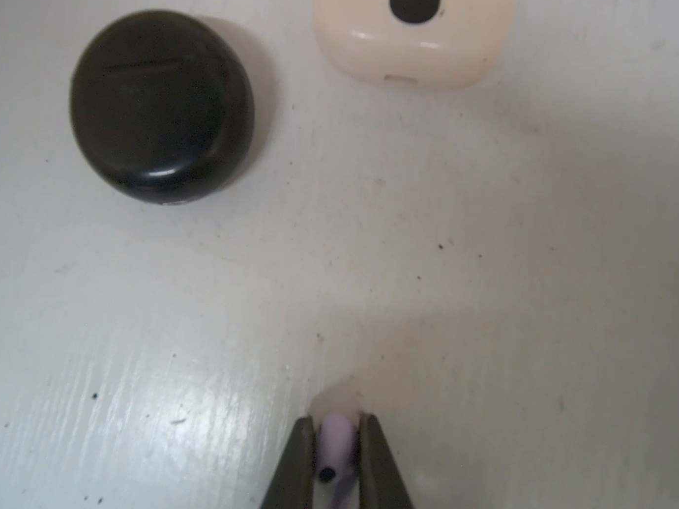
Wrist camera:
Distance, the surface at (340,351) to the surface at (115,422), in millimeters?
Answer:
Approx. 71 millimeters
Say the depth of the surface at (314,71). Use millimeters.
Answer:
Approx. 101 millimeters
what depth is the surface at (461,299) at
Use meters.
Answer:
Approx. 0.099 meters
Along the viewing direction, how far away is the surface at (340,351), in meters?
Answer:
Approx. 0.099 meters
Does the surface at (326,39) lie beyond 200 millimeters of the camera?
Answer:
Nope
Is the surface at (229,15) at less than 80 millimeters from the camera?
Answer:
Nope
